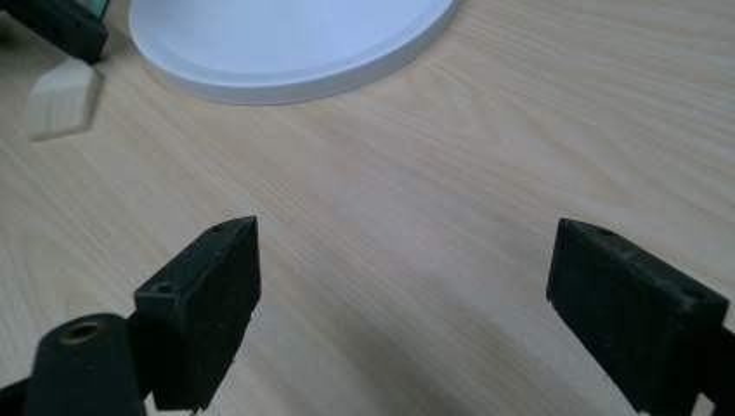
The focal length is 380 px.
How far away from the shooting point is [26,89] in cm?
21.6

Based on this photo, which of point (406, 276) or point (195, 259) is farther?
point (406, 276)

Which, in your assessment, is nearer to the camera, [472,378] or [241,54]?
[472,378]

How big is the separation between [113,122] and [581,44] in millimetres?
244

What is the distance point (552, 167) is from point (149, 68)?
21.8cm

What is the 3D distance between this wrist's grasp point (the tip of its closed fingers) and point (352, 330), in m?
0.039

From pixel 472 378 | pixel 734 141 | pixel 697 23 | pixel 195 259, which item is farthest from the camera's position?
pixel 697 23

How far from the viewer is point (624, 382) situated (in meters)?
0.071

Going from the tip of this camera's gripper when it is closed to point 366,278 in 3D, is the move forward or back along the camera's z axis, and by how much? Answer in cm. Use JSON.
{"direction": "forward", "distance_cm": 2.6}

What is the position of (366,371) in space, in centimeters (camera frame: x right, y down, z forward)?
(0.0, 5.3, 12.1)

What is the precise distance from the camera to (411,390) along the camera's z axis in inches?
4.62

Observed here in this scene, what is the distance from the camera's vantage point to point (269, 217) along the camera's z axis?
0.509ft

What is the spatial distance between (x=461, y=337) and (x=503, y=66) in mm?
135

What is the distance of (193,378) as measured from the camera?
6.5 centimetres

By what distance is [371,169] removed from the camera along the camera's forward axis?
6.43 inches

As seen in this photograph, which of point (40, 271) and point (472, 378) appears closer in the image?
point (472, 378)

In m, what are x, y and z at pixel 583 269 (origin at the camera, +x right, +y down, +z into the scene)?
(0.048, 0.013, 0.082)

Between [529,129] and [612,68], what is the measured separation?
5.8 cm

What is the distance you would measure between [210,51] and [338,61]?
0.072 m

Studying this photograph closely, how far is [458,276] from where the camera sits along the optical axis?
0.135 meters

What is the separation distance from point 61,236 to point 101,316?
0.429ft

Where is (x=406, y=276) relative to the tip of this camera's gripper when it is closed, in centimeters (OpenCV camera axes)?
(0.6, 1.6, 2.5)

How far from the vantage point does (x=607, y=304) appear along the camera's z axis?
75mm

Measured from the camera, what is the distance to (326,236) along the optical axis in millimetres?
148

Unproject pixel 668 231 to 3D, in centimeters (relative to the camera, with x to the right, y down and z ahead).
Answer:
(11.0, 0.8, 13.6)

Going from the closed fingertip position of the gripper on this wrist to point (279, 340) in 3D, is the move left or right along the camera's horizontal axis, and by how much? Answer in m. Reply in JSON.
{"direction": "left", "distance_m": 0.039}

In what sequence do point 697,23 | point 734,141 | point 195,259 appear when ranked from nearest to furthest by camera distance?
point 195,259
point 734,141
point 697,23
